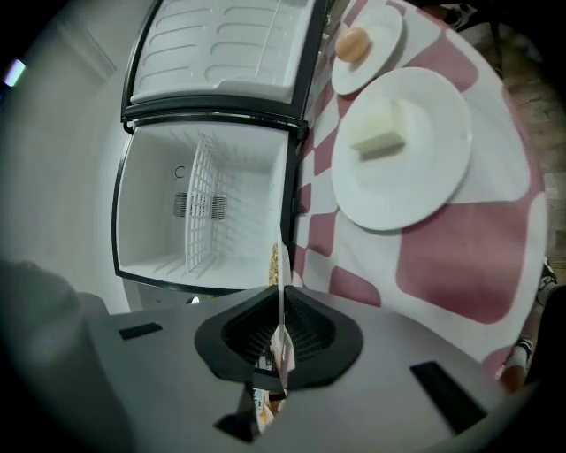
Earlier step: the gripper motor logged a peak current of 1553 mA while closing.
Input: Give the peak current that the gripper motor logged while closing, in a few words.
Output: 1553 mA
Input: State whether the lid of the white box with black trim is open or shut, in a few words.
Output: It is open.
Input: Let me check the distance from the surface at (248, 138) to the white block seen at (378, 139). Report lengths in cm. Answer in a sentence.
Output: The estimated distance from the white block seen at (378, 139) to the surface at (248, 138) is 30.9 cm.
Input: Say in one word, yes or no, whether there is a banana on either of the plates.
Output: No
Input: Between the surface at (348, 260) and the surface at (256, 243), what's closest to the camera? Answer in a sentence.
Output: Between the surface at (348, 260) and the surface at (256, 243), the one closer to the camera is the surface at (348, 260).
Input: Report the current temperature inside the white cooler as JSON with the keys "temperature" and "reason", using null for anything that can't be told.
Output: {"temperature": null, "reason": "The photo can't show how cold or warm it is inside the cooler."}
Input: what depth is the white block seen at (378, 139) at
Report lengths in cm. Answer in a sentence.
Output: The range from the camera to the white block seen at (378, 139) is 9.0 cm.
